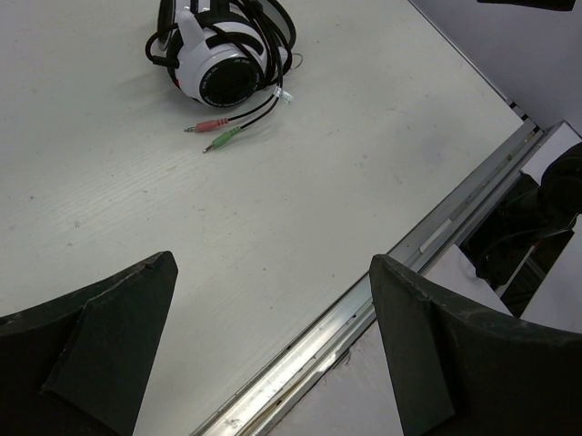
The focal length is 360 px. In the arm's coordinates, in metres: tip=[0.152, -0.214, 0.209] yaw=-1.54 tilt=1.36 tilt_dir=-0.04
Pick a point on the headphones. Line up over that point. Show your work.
Headphones: at (227, 50)
Going straight down, the gripper lands at: (205, 331)
Error right in the image ≈ -0.020 m (as if seen from straight overhead; perspective puts the point's pixel right of the landing spot)
Error up in the image ≈ 0.240 m
Image right, in the arm's axes = (cos(yaw), sin(yaw)) = (cos(-1.54), sin(-1.54)) = (0.031, -1.000)
Image up, in the arm's axes = (-sin(yaw), cos(yaw)) = (1.000, 0.031)
Move = error right × image right + error up × image up = -0.020 × (0.031, -1.000) + 0.240 × (1.000, 0.031) = (0.239, 0.027) m
New position = tip + move = (0.152, -0.214) + (0.239, 0.027) = (0.391, -0.187) m
Distance to move = √(0.239² + 0.027²) = 0.241 m
Lined up before the move (within 0.02 m)? 0.241 ≥ 0.02, so no
